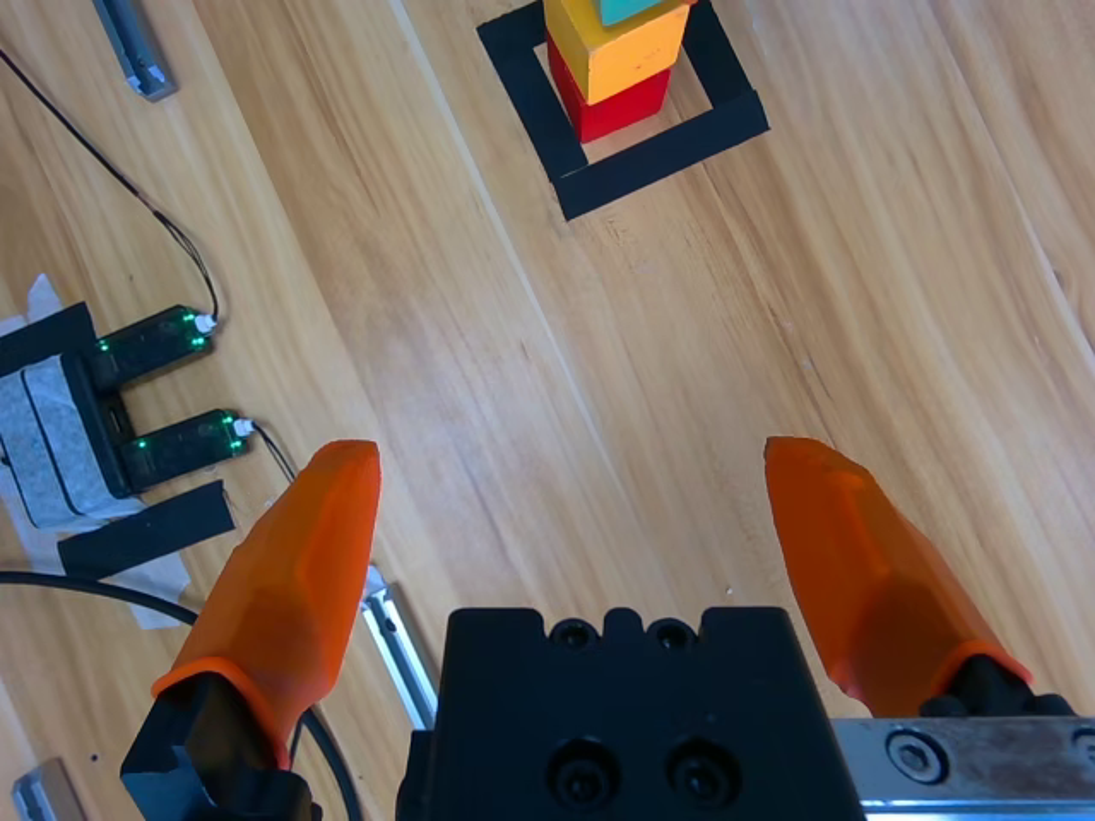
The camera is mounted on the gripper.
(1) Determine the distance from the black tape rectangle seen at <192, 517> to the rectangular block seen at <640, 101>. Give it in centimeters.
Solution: 28.1 cm.
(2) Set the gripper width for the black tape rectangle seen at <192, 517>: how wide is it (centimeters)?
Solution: 2.3 cm.
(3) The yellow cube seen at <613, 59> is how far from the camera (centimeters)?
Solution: 24.2 cm.
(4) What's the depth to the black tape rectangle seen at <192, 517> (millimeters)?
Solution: 320 mm.
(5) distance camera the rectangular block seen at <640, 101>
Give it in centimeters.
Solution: 28.7 cm.
